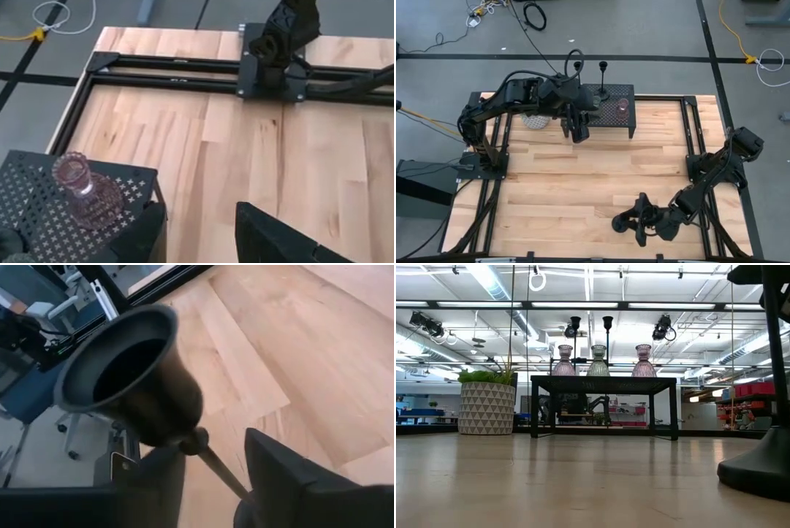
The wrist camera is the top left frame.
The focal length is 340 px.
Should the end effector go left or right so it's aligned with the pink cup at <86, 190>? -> Left for the pink cup at <86, 190>.
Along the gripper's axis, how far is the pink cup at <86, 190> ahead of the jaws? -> 0.236m more.
